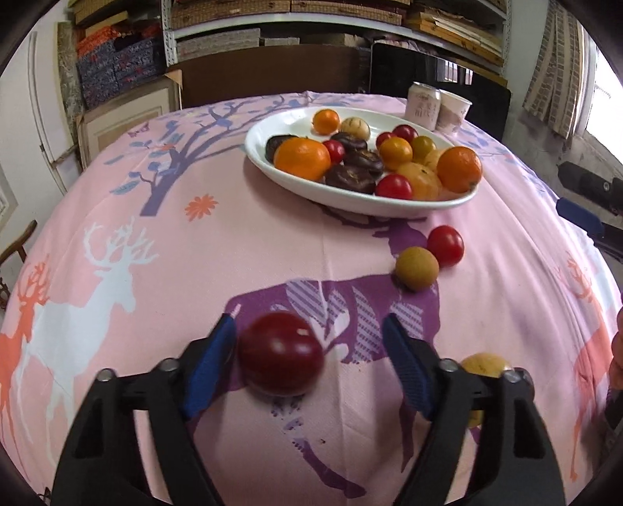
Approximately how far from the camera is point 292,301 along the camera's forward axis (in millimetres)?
143

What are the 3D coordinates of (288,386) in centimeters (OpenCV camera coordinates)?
(-0.8, 5.6, 9.3)

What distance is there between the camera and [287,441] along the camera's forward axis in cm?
9.1

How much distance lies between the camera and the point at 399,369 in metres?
0.090

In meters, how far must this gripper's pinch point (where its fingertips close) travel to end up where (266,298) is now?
0.030

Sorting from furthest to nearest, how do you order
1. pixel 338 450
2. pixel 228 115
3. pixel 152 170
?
pixel 228 115, pixel 152 170, pixel 338 450

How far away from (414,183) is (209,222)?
171 mm

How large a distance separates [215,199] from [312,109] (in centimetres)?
20.8

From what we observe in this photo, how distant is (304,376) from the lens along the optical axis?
94 millimetres

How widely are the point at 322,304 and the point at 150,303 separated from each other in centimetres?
11.6

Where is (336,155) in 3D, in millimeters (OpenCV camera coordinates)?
(27, -96, 213)

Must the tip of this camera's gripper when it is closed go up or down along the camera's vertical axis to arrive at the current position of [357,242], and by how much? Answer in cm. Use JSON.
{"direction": "up", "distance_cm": 4.5}

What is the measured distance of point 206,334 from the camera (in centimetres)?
12.6

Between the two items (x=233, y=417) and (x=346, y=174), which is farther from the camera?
(x=346, y=174)

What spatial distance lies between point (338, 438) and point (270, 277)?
0.346ft

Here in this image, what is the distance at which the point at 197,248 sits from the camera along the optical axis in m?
0.168

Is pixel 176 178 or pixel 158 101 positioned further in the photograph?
pixel 158 101

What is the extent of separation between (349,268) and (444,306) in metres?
0.072

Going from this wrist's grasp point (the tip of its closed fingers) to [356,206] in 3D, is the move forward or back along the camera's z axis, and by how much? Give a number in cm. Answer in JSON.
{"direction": "forward", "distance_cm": 3.1}

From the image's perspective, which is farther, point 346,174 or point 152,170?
point 152,170

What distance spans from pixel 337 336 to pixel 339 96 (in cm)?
54.2

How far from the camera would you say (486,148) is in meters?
0.335

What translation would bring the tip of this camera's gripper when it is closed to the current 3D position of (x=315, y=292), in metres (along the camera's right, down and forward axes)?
(0.005, -0.013, 0.017)

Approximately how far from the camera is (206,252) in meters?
0.166

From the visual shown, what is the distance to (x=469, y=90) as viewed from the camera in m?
0.974

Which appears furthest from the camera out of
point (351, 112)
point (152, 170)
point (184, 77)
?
point (184, 77)

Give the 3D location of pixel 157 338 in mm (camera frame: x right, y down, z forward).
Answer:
(-93, 51, 121)
